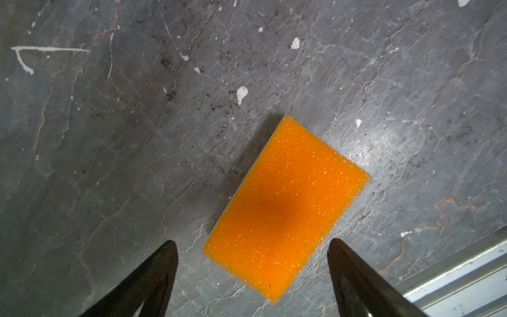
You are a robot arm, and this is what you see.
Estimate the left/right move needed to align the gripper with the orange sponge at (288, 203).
Right 2.6 centimetres
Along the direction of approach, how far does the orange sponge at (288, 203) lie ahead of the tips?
Around 3.4 centimetres
